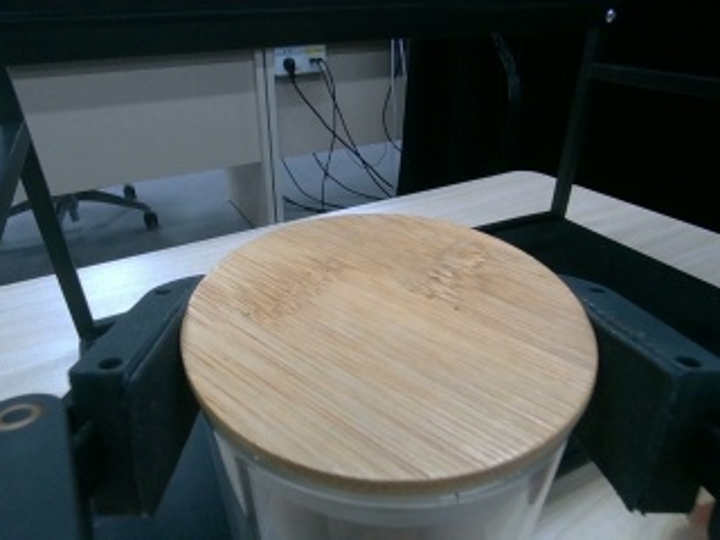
Judging by the image, how wide do you think the bamboo lid seen at [390, 345] is?
2.2 inches

camera to the bamboo lid seen at [390, 345] distance pls
2.6 inches

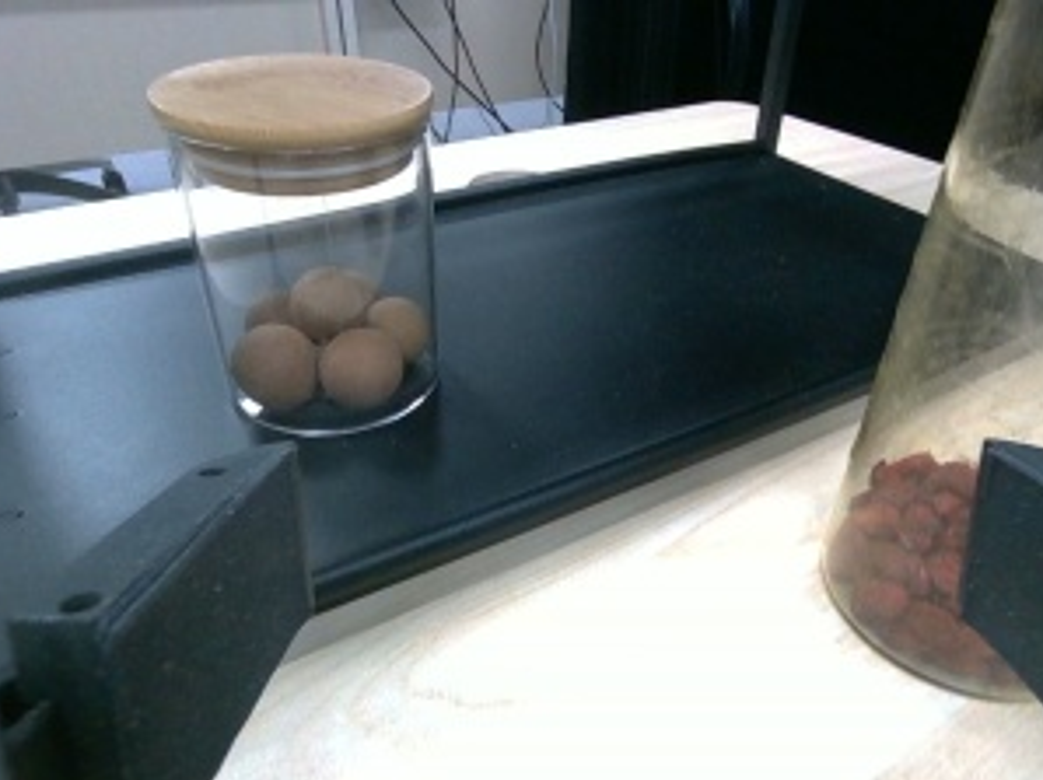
Judging by the image, how wide do you think the tall jar seen at [292, 127] is?
2.3 inches

camera to the tall jar seen at [292, 127] distance pls
6.5 inches

